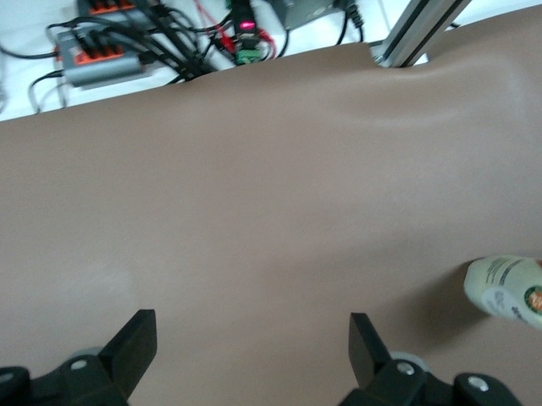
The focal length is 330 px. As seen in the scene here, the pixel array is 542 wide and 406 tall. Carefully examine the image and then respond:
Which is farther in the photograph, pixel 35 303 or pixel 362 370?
pixel 35 303

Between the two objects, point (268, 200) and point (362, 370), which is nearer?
point (362, 370)

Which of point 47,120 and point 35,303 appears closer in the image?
point 35,303

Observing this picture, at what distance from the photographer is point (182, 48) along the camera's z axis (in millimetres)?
428

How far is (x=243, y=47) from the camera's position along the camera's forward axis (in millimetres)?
438

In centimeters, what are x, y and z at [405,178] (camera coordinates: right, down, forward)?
(17.6, -3.7, 43.9)

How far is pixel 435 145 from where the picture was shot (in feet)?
1.463

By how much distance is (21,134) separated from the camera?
0.416 m

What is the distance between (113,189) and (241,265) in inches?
7.46

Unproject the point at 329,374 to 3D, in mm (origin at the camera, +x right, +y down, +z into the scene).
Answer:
(69, 209, 405)

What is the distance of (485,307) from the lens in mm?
398

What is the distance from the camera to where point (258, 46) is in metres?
0.448

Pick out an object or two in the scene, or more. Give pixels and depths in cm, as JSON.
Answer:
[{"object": "power strip", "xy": [105, 52], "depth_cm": 42.0}, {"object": "metal post", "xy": [416, 33], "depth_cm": 37.2}]

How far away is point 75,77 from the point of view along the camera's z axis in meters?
0.419

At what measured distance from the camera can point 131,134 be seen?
1.393 ft

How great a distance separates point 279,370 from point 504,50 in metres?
0.539

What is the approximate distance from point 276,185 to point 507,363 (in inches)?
14.78

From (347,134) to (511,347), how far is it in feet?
1.148
